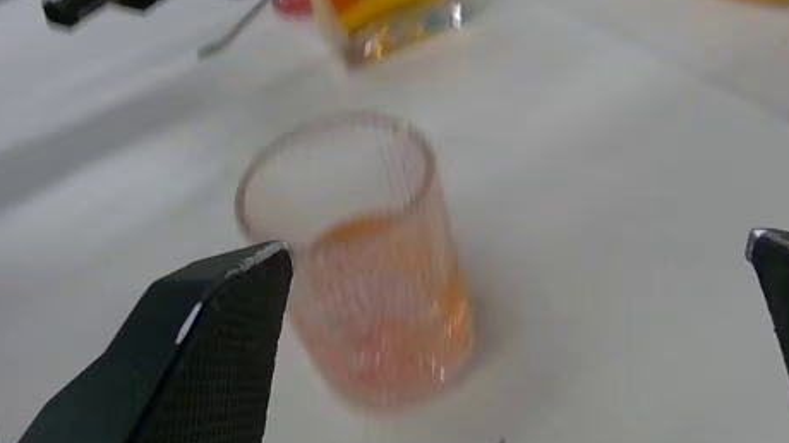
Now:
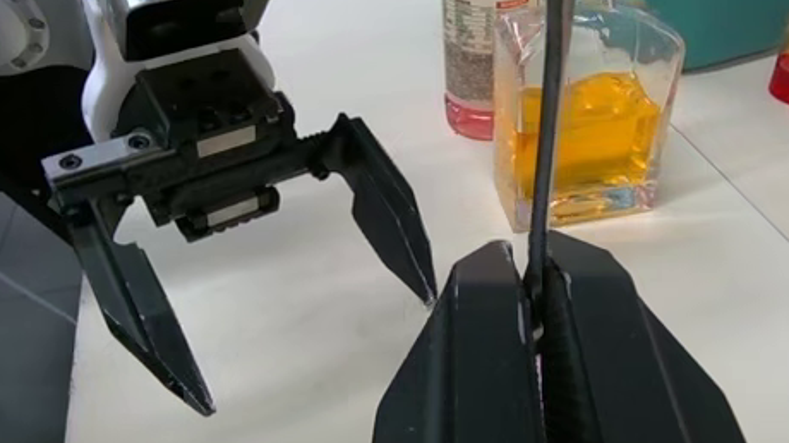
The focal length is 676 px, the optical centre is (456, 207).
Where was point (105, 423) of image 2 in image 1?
[16, 295]
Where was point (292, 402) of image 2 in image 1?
[180, 233]
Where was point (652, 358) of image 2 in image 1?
on the gripper
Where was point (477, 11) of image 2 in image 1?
out of view
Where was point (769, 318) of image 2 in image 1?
[569, 68]
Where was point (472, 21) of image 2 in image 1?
out of view
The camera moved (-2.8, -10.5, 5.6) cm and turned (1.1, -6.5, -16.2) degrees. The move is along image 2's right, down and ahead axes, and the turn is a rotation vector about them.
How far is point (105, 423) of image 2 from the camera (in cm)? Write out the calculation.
Same point in image 1: (16, 295)
Lens distortion: small
Without the rotation = (16, 295) rotated by (-1.1, 6.5, 16.2) degrees = (109, 194)
Parallax in y = 194 - 423 = -229 px
Pixels from centre = 194 - 207 = -13 px
Depth = (focal length × move down - pixels from centre × move ahead) / parallax = (676 × (-10.5) - (-13) × 5.6) / (-229) = (-7098 - (-72.8)) / (-229) = -7025.2 / (-229) = 30.7 cm
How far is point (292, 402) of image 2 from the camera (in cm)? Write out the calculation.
Same point in image 1: (180, 233)
Lens distortion: small
Without the rotation = (180, 233) rotated by (-1.1, 6.5, 16.2) degrees = (267, 180)
Parallax in y = 180 - 402 = -222 px
Pixels from centre = 180 - 207 = -27 px
Depth = (focal length × move down - pixels from centre × move ahead) / parallax = (676 × (-10.5) - (-27) × 5.6) / (-222) = (-7098 - (-151.2)) / (-222) = -6946.8 / (-222) = 31.3 cm
